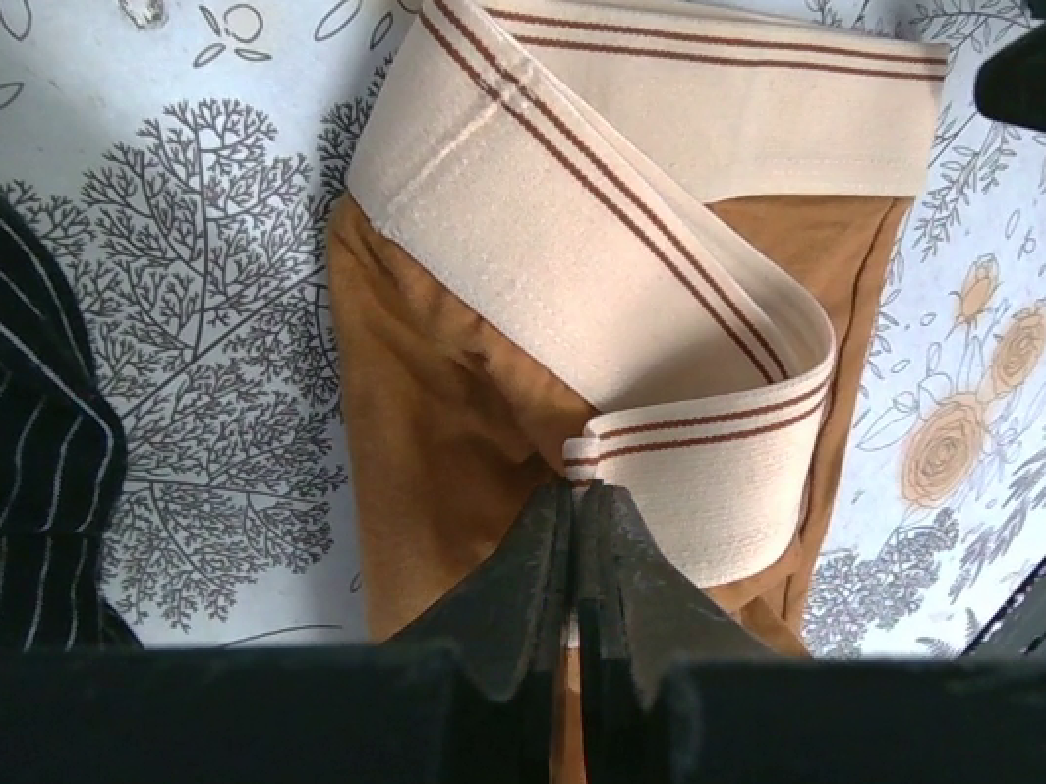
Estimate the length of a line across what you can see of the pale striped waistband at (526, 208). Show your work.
Physical span: about 8.9 cm
Opposite edges: (358, 146), (827, 319)
Span in the image = sqrt((827 - 358)^2 + (319 - 146)^2) = 500 px
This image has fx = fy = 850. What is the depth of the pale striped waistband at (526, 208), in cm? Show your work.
Depth = focal length * physical span / span in the image = 850 * 8.9 / 500 = 15.1 cm
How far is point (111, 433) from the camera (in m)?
0.104
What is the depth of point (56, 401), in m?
0.103
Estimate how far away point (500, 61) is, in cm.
13.1
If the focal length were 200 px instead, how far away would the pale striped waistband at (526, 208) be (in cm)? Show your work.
Depth = focal length * physical span / span in the image = 200 * 8.9 / 500 = 3.6 cm
